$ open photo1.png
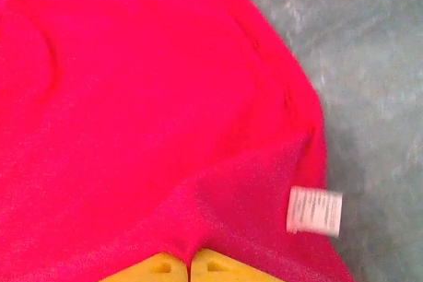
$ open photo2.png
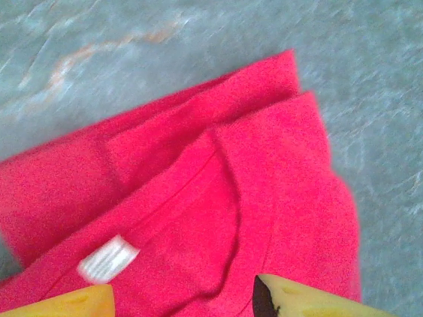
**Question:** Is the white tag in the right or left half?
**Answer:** left

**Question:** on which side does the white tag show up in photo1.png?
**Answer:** right

